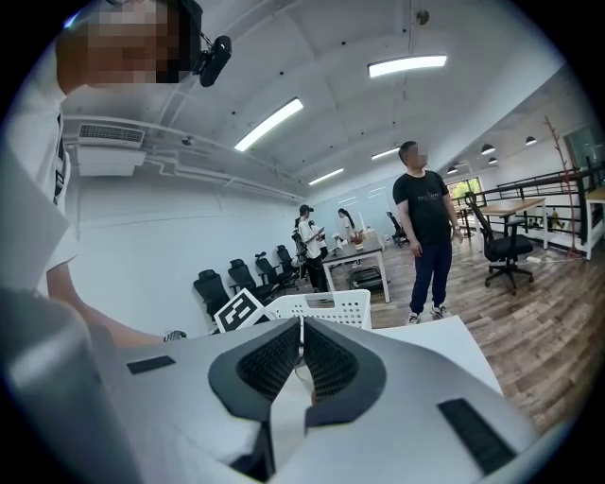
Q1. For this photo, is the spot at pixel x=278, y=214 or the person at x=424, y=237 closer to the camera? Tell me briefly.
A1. It looks like the person at x=424, y=237 is nearer.

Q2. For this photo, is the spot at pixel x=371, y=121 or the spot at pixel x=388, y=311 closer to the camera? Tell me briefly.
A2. It looks like the spot at pixel x=388, y=311 is nearer.

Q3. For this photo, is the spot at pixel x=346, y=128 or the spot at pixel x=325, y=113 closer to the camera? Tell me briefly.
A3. It looks like the spot at pixel x=325, y=113 is nearer.

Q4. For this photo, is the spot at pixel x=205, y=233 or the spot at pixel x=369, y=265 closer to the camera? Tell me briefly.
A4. It looks like the spot at pixel x=205, y=233 is nearer.

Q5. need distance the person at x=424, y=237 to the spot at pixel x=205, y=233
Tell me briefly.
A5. approx 316 cm

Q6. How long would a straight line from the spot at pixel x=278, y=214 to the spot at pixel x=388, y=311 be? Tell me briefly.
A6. It's about 395 cm.

